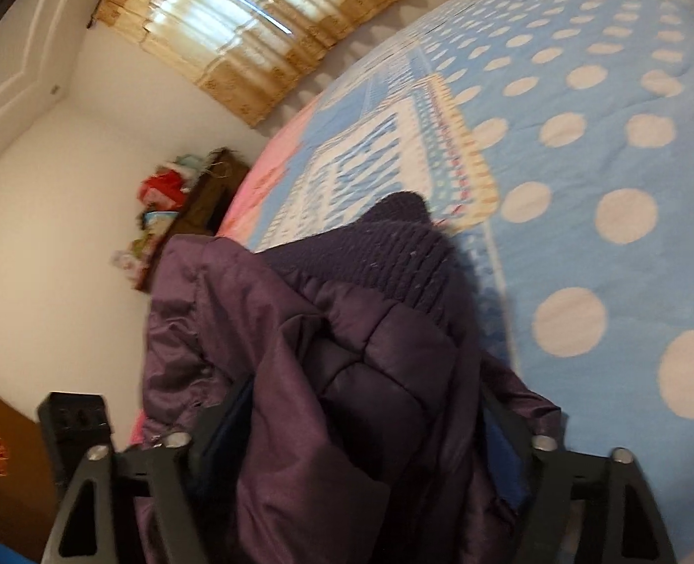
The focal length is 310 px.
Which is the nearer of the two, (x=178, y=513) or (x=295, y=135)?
(x=178, y=513)

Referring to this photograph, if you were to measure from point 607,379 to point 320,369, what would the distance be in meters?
0.097

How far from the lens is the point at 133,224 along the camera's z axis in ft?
6.207

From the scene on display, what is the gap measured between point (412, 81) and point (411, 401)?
0.416 m

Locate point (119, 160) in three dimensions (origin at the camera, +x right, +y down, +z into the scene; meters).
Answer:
(-1.936, -1.052, 1.909)

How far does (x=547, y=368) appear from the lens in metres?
0.091

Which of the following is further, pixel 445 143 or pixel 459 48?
pixel 459 48

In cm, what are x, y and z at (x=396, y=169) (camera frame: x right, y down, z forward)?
(4.1, -9.5, 24.3)

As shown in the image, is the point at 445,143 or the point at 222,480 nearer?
the point at 222,480

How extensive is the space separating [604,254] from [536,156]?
77 millimetres

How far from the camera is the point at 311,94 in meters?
1.768

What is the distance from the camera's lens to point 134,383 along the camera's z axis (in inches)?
62.43

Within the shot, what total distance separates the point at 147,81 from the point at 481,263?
2.678 meters

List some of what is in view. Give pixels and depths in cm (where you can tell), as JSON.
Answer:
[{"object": "cluttered dark cabinet", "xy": [198, 195], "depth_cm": 182.6}, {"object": "dark ribbed knit cuff", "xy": [391, 259]}]

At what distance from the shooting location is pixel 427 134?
0.779ft

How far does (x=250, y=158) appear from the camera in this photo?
221.8cm

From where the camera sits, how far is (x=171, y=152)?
2161 millimetres

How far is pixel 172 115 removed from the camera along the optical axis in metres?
1.871
